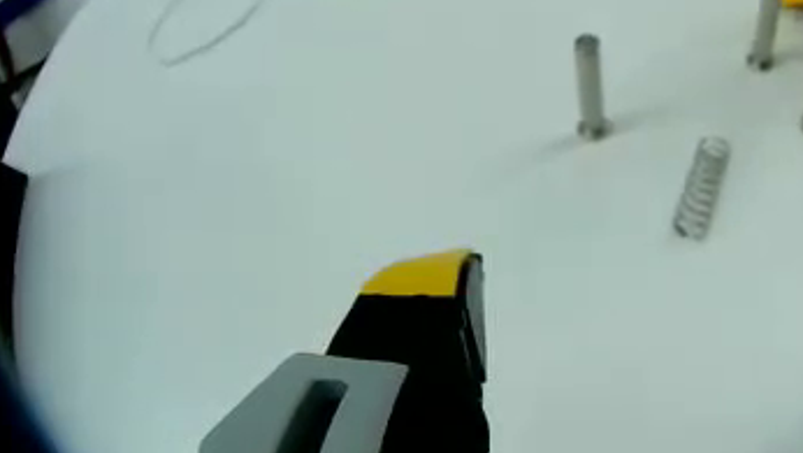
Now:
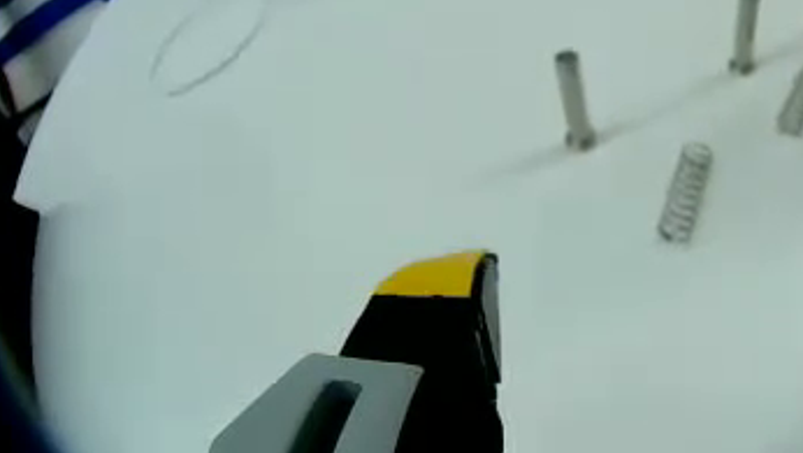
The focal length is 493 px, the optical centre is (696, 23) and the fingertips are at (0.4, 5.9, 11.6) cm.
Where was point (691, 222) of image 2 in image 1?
[707, 217]
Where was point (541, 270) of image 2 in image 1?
[548, 262]
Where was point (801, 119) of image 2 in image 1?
out of view
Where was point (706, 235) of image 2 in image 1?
[721, 232]
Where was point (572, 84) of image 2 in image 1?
[589, 71]
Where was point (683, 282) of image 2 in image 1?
[693, 278]
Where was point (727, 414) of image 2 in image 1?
[735, 416]
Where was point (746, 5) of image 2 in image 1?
[768, 0]
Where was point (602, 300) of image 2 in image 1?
[610, 295]
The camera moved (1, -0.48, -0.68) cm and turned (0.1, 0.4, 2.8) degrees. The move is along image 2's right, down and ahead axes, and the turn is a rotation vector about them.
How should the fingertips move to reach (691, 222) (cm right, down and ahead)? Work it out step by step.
In image 1: (707, 217)
Lens distortion: too large to triangulate
Depth by eye ≈ 21.3 cm
Right of the camera ≈ -0.2 cm
Down from the camera ≈ 9.1 cm
From the fingertips = (right, down, depth) - fingertips = (-0.2, 9.1, 21.3) - (0.4, 5.9, 11.6) = (-0.6, 3.2, 9.7) cm
Between the fingers? no
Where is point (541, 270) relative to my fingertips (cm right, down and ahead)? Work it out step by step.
In image 1: (548, 262)
Lens distortion: too large to triangulate
Depth by eye ≈ 18.9 cm
Right of the camera ≈ -6.8 cm
Down from the camera ≈ 10.8 cm
From the fingertips = (right, down, depth) - fingertips = (-6.8, 10.8, 18.9) - (0.4, 5.9, 11.6) = (-7.2, 4.9, 7.3) cm
Between the fingers? no
